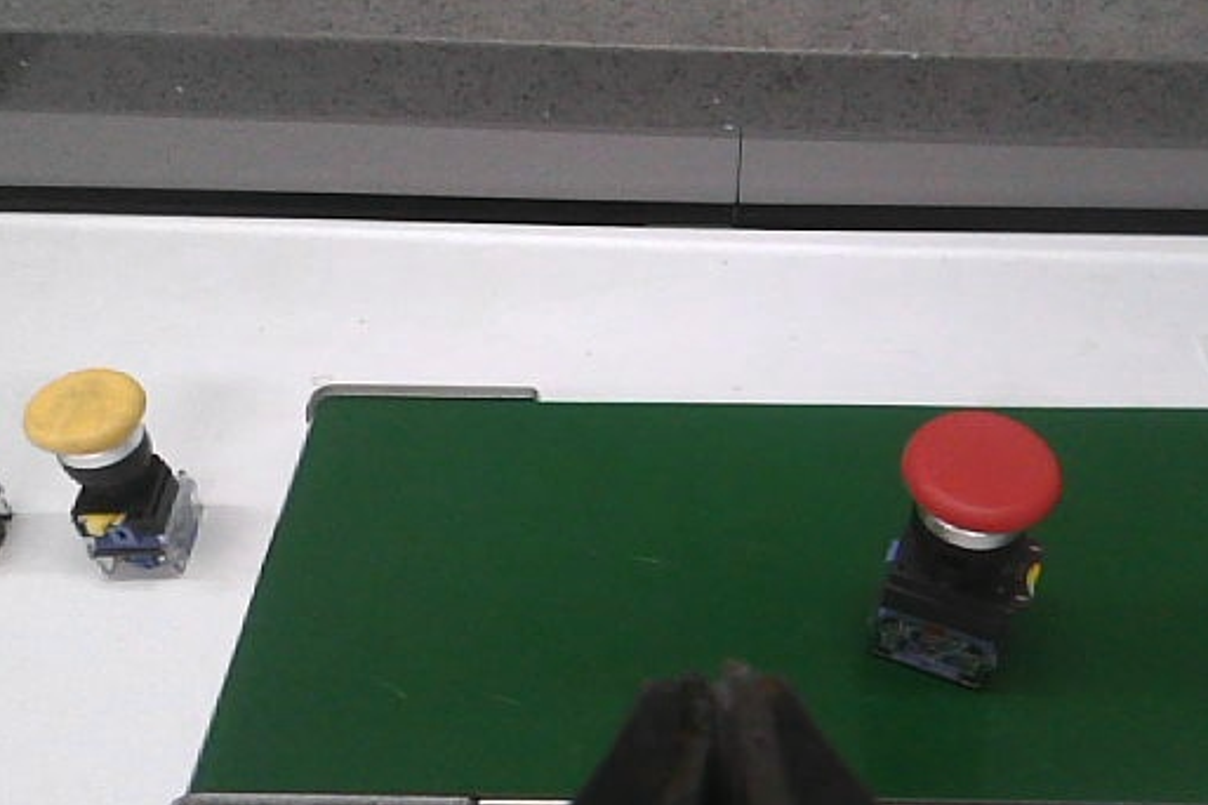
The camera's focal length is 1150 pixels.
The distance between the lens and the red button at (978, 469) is 0.289 m.
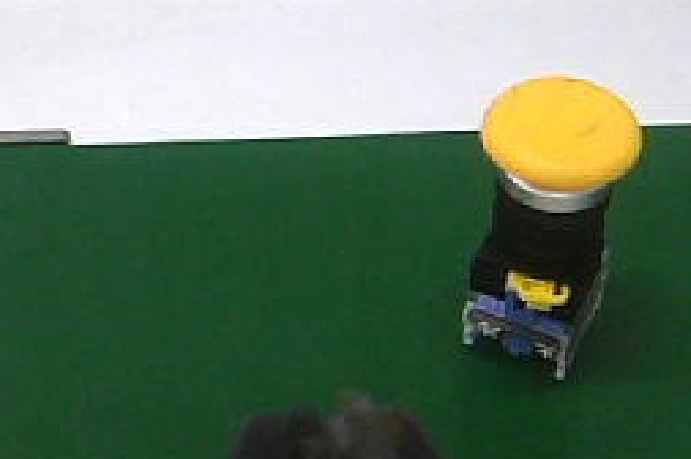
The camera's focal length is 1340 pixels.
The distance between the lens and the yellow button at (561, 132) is 0.321 m.
